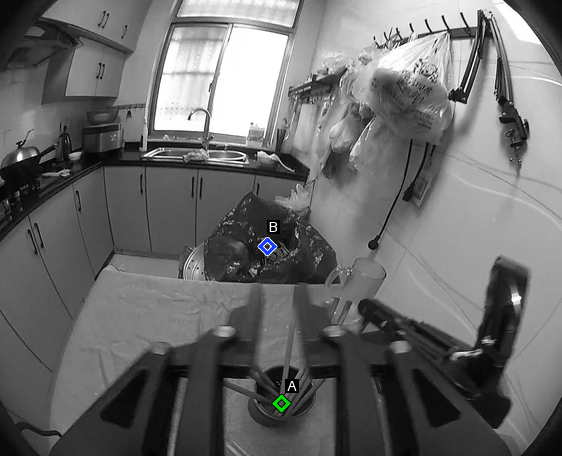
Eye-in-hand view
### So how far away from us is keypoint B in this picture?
0.834 m.

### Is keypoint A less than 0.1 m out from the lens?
Nope.

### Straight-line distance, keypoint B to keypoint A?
0.642 m.

